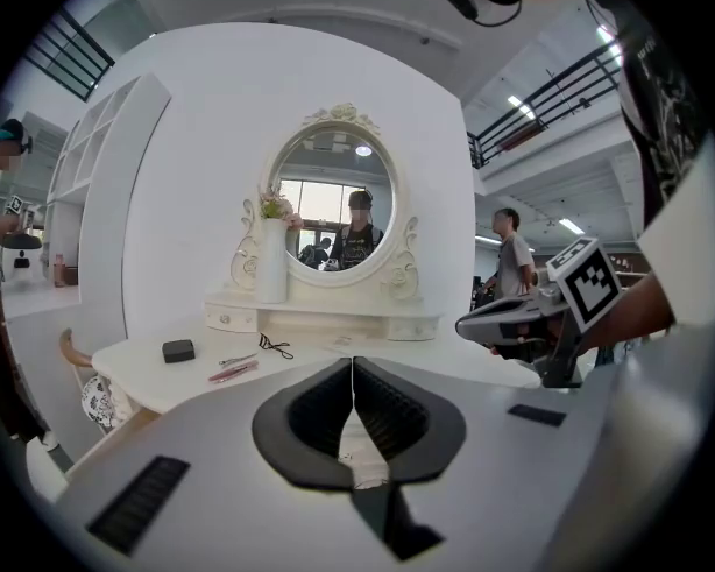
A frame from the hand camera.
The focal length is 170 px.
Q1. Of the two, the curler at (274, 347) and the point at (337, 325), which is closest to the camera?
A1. Closer: the curler at (274, 347)

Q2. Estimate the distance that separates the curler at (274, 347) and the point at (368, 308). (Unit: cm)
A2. Around 29.8 centimeters.

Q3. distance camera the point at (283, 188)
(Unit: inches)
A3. About 21.3 inches.

